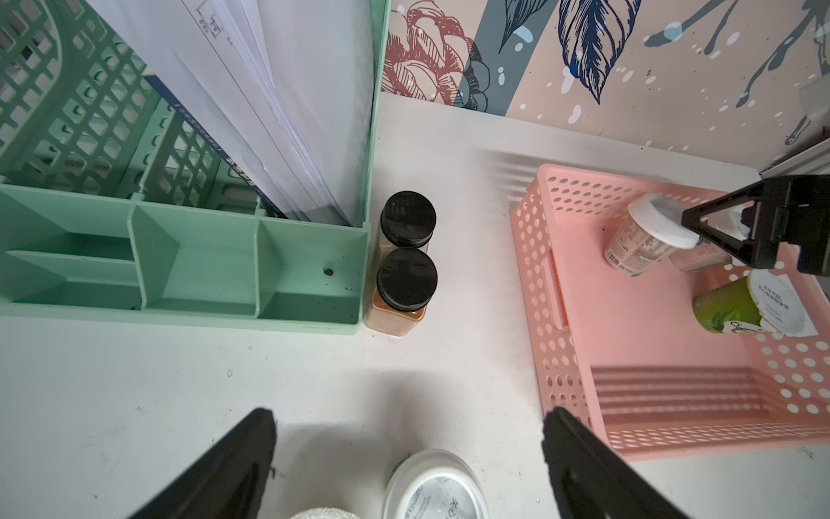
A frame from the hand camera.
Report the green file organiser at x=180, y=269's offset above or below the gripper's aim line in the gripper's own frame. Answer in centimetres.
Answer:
down: 3.5 centimetres
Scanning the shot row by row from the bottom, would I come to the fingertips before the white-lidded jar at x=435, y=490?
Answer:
no
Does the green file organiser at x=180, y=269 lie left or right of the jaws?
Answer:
left
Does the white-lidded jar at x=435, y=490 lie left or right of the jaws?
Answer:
right
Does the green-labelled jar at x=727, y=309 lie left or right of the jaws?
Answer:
right
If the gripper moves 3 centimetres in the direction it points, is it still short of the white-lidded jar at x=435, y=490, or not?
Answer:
yes
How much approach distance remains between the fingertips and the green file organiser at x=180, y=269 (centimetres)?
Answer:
about 15.3 centimetres
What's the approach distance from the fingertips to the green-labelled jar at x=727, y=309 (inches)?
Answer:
about 8.4 inches
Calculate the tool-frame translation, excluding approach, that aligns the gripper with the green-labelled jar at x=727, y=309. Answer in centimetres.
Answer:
right: 37.4 centimetres / down: 12.2 centimetres
